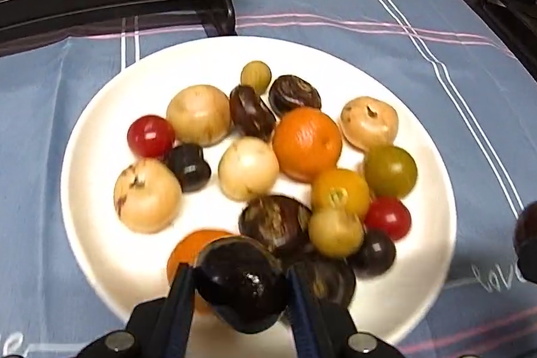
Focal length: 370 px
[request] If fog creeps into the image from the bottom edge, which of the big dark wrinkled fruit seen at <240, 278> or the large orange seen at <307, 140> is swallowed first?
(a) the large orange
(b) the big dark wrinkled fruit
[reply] b
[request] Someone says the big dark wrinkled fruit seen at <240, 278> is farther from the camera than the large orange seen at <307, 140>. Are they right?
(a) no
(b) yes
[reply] a
